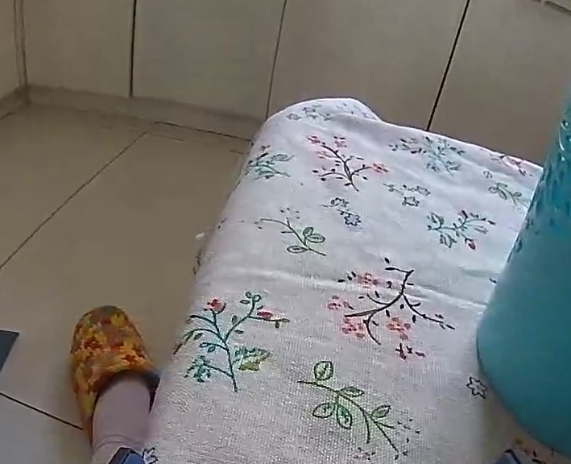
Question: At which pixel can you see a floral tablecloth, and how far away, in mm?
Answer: column 320, row 314, 192 mm

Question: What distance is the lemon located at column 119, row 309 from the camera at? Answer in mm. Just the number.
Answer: not in frame

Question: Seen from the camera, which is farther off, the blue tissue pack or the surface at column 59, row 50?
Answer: blue tissue pack not found

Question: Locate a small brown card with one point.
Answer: no small brown card in this image

